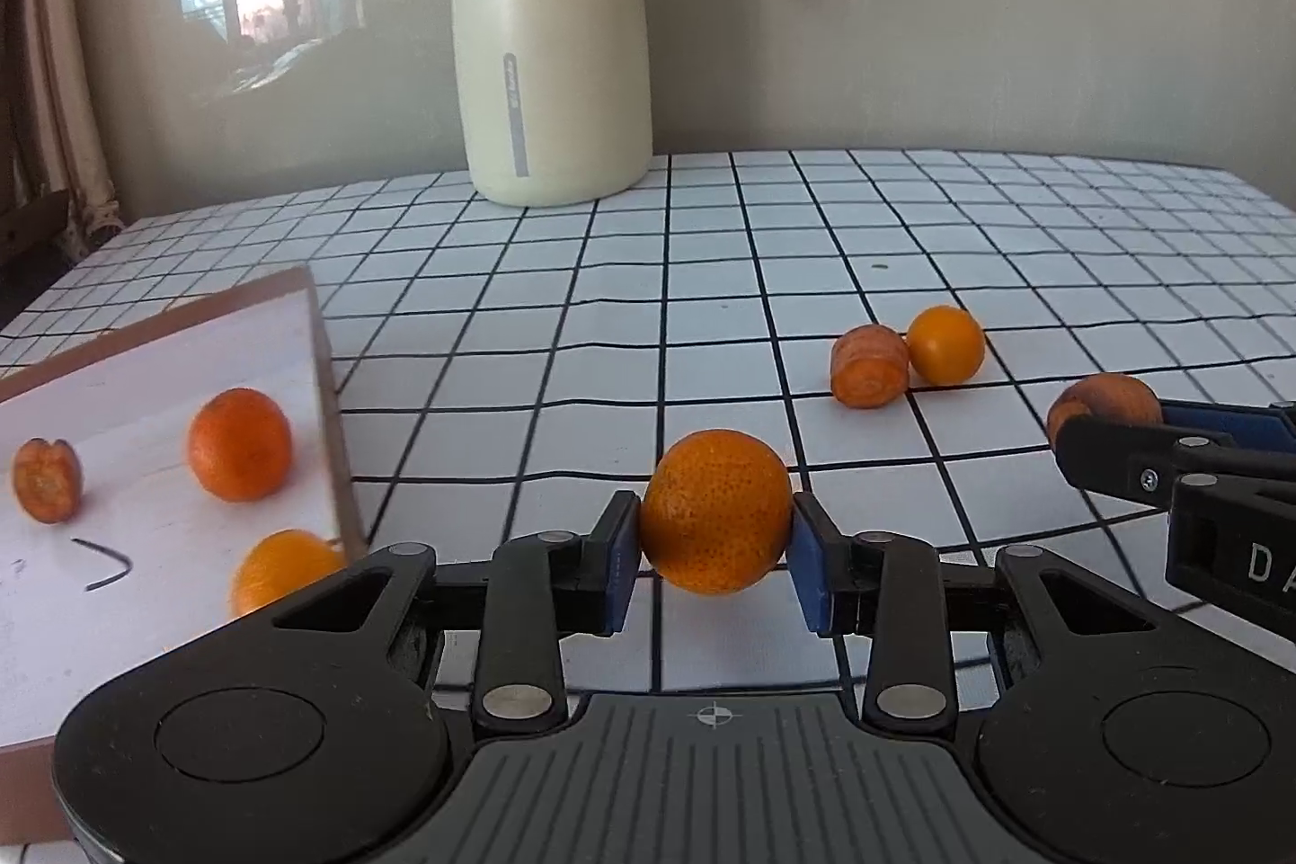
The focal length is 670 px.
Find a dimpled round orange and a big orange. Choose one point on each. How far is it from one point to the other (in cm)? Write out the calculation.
Dimpled round orange: at (717, 505), depth: about 13.2 cm
Big orange: at (238, 440), depth: about 18.6 cm
Difference in the image plane: about 16.3 cm
Depth difference = 18.6 - 13.2 = 5.4 cm
Total distance = sqrt(difference in the image plane^2 + depth difference^2) = sqrt(16.3^2 + 5.4^2) = 17.2 cm
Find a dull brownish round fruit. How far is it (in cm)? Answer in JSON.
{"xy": [1107, 396], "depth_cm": 15.6}
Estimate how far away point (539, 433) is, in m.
0.238
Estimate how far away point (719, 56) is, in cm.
51.5
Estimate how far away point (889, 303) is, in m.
0.315
